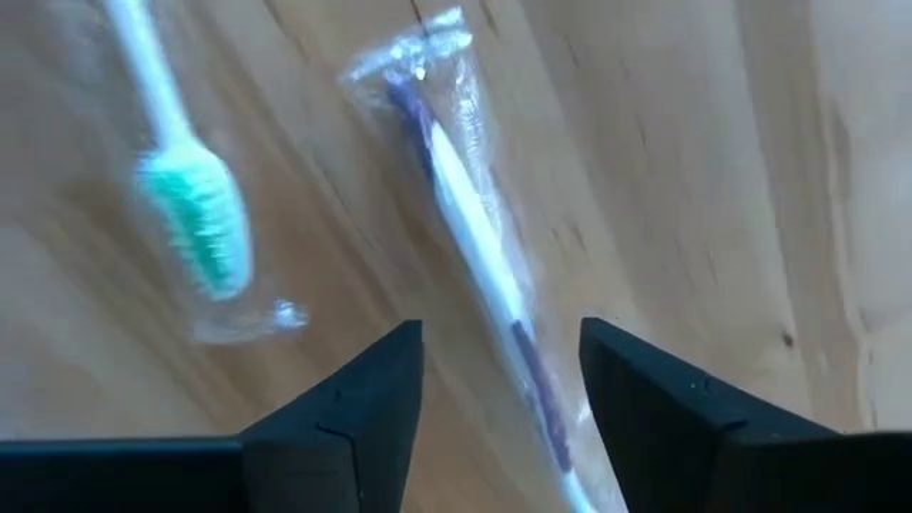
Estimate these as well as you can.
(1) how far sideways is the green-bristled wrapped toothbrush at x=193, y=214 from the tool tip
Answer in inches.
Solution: left by 2.6
